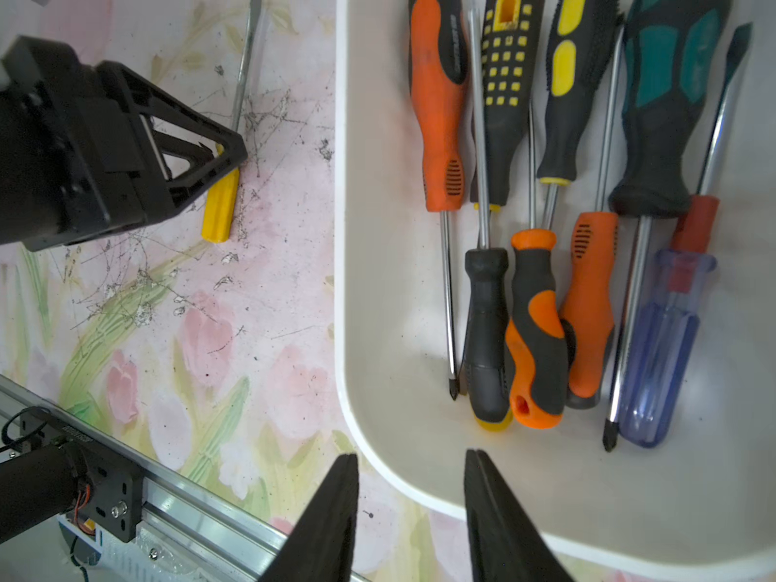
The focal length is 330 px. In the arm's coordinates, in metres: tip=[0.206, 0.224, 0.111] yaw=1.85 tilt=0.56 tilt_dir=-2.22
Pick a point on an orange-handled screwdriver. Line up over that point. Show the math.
Orange-handled screwdriver: pixel (437, 100)
Where the gripper would land: (462, 385)
Gap right in the image ≈ -0.010 m
Gap up in the image ≈ 0.131 m
Image right, in the arm's axes = (cos(yaw), sin(yaw)) = (cos(1.85), sin(1.85)) = (-0.276, 0.961)
Image up, in the arm's axes = (-sin(yaw), cos(yaw)) = (-0.961, -0.276)
Move = gap right * image right + gap up * image up = -0.010 * (-0.276, 0.961) + 0.131 * (-0.961, -0.276) = (-0.123, -0.046) m
Goal = tip + move = (0.206, 0.224) + (-0.123, -0.046) = (0.083, 0.178) m
Length of the move = sqrt((-0.123)^2 + (-0.046)^2) = 0.131 m
Lined up already (within 0.02 m)? 0.131 >= 0.02, so no
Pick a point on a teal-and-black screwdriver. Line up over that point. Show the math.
Teal-and-black screwdriver: pixel (663, 100)
Where the gripper would land: (462, 385)
Gap right in the image ≈ 0.079 m
Gap up in the image ≈ 0.117 m
Image right, in the arm's axes = (cos(yaw), sin(yaw)) = (cos(1.85), sin(1.85)) = (-0.276, 0.961)
Image up, in the arm's axes = (-sin(yaw), cos(yaw)) = (-0.961, -0.276)
Move = gap right * image right + gap up * image up = 0.079 * (-0.276, 0.961) + 0.117 * (-0.961, -0.276) = (-0.134, 0.044) m
Goal = tip + move = (0.206, 0.224) + (-0.134, 0.044) = (0.072, 0.268) m
Length of the move = sqrt((-0.134)^2 + 0.044^2) = 0.141 m
Lined up already (within 0.02 m)? 0.141 >= 0.02, so no
